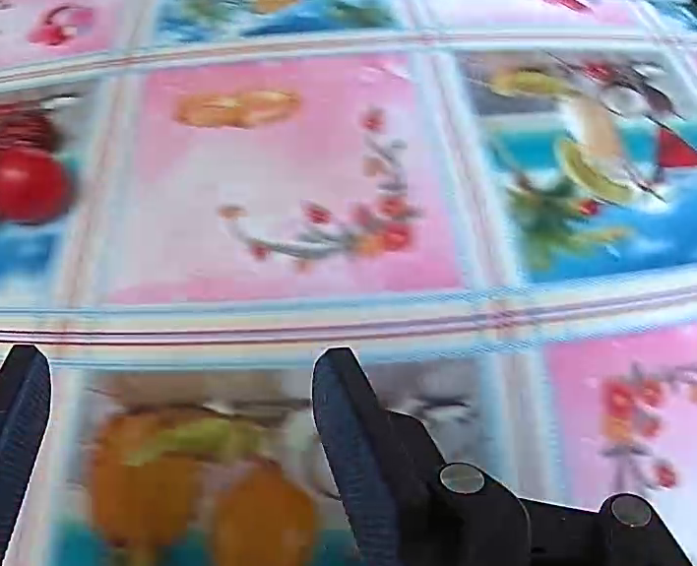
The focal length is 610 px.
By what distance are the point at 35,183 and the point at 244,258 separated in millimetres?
81

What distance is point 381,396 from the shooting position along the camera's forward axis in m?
0.18

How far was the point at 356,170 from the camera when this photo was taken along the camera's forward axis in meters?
0.23

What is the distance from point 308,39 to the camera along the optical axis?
0.901ft

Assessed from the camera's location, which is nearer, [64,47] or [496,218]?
[496,218]

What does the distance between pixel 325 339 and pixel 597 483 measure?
9.7cm

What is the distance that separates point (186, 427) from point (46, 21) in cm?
26.1

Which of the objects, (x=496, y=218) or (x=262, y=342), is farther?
(x=496, y=218)

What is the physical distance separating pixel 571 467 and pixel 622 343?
47 mm

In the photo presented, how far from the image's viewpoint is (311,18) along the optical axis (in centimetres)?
28.5

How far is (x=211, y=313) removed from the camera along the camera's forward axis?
19.2 cm

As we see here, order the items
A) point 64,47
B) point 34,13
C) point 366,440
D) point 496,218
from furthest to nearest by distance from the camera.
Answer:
point 34,13 → point 64,47 → point 496,218 → point 366,440

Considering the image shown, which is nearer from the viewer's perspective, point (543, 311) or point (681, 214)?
point (543, 311)

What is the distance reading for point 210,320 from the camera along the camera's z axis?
19.1 cm

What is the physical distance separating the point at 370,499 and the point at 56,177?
0.573 ft

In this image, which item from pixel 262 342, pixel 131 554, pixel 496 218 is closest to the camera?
pixel 131 554

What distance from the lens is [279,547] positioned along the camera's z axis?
0.15 m

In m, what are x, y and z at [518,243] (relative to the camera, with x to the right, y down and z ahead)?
(0.061, -0.012, 0.210)

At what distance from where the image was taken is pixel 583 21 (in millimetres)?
289

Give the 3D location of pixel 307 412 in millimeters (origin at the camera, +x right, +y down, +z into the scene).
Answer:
(-11, 38, 175)

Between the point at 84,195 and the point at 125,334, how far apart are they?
0.224ft

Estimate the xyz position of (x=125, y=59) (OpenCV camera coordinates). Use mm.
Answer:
(-107, -110, 267)

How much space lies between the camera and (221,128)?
0.24 metres
